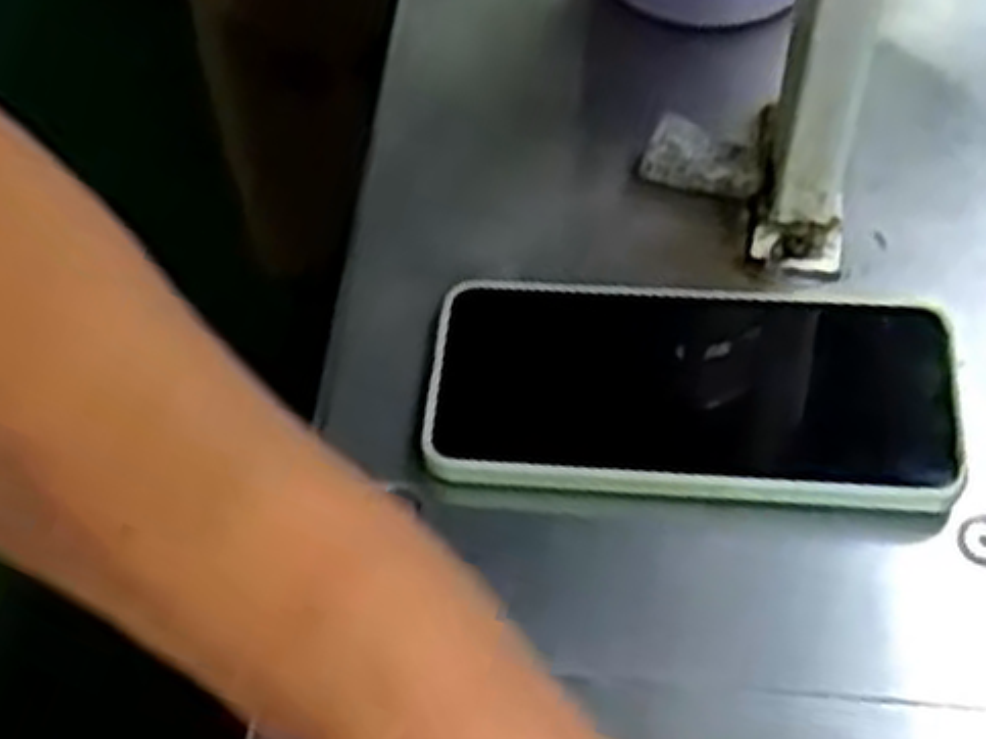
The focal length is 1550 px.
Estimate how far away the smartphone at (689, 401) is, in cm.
48.8
